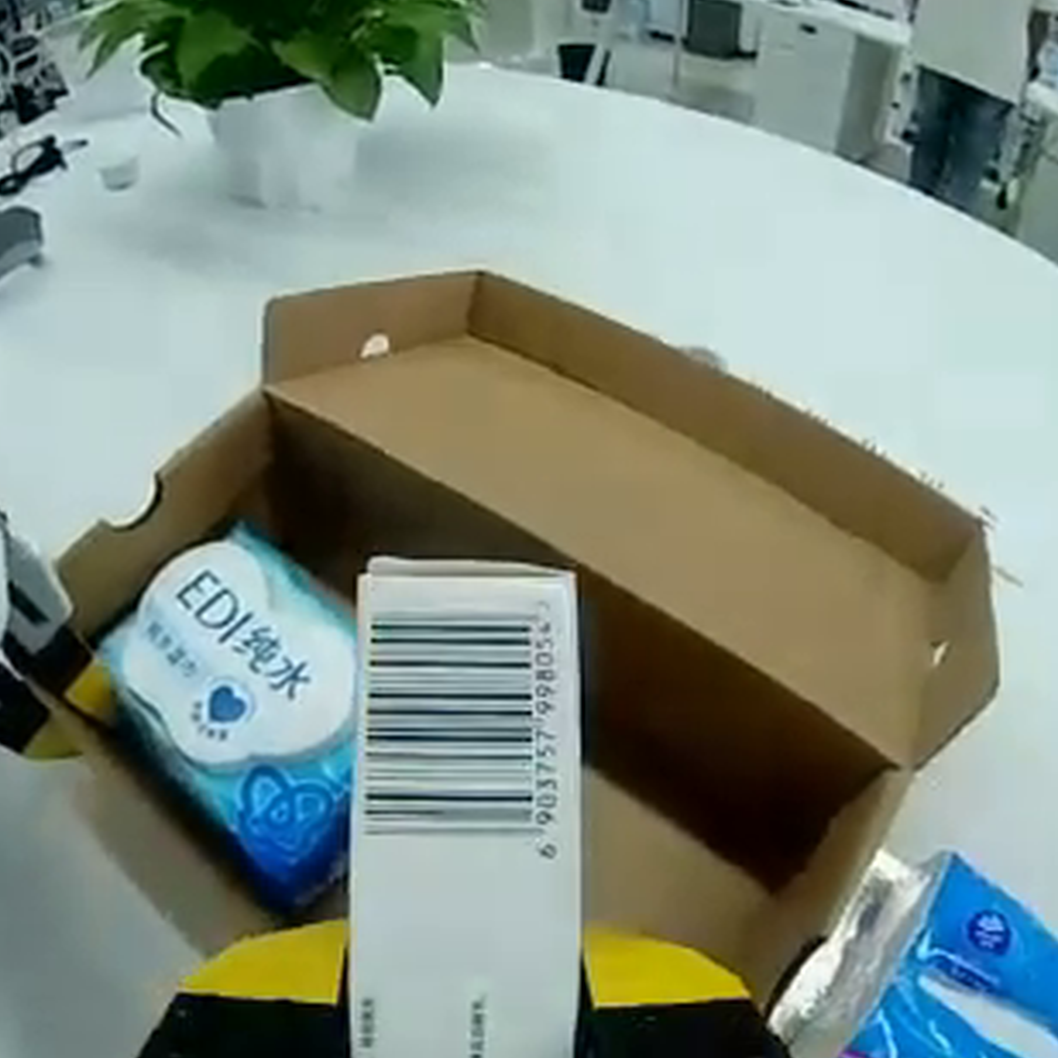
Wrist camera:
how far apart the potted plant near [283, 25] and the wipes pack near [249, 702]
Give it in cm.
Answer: 56 centimeters
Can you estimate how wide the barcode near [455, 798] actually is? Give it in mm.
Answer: 22 millimeters
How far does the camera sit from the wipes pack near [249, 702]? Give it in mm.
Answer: 244 millimeters
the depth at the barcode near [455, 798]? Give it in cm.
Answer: 9 centimeters
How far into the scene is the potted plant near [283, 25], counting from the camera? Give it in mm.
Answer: 449 millimeters
